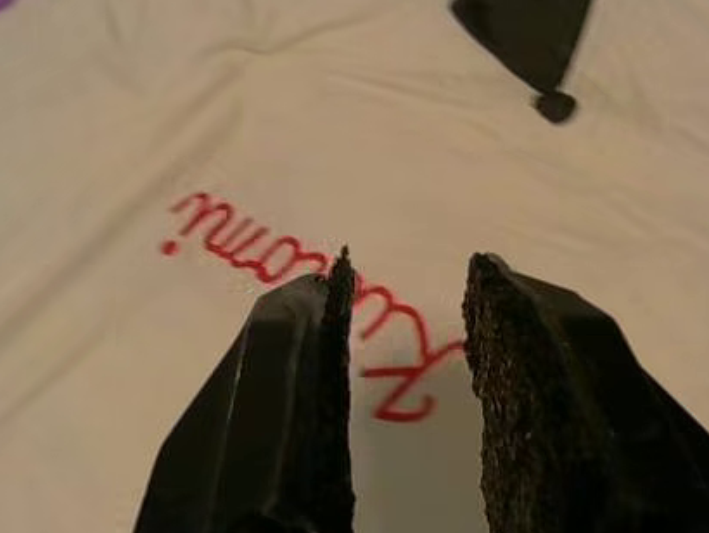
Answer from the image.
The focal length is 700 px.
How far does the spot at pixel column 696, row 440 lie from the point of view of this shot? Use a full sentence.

Seen from the camera, the spot at pixel column 696, row 440 lies at a depth of 2.7 in.

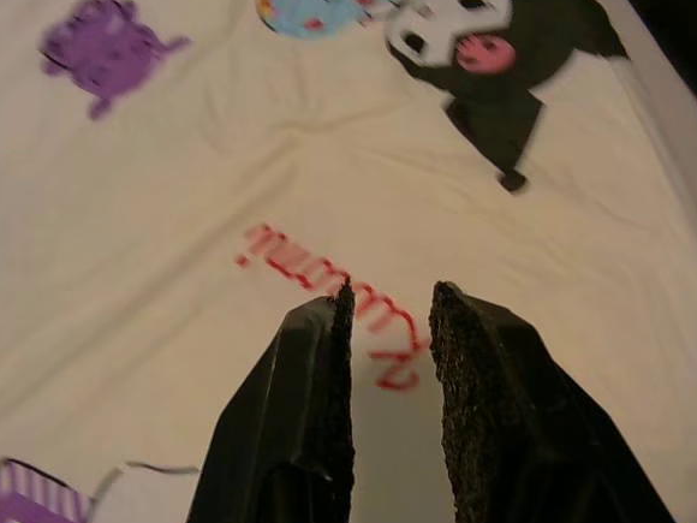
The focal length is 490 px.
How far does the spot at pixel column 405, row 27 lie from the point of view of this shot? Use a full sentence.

Seen from the camera, the spot at pixel column 405, row 27 lies at a depth of 12.8 in.

